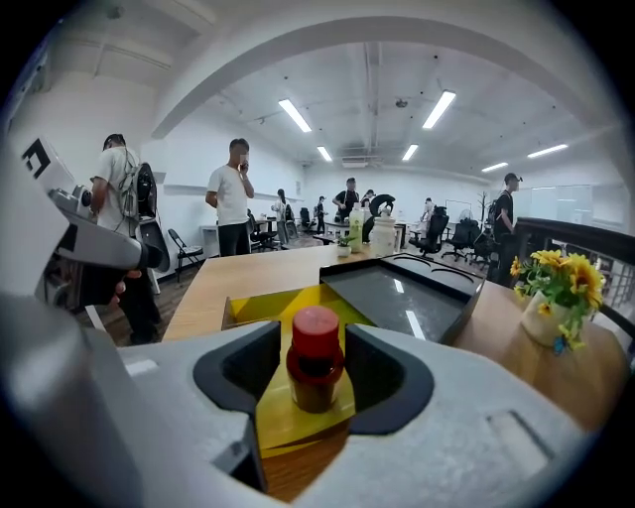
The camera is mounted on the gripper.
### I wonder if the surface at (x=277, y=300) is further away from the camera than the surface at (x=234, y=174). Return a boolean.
false

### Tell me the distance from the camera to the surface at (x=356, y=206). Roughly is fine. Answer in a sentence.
I'd say 0.6 m.

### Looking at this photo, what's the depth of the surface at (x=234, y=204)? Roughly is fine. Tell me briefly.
About 1.4 m.

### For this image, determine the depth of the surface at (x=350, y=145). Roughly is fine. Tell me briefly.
Around 4.6 m.

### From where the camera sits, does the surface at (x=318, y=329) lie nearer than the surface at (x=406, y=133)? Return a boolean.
true

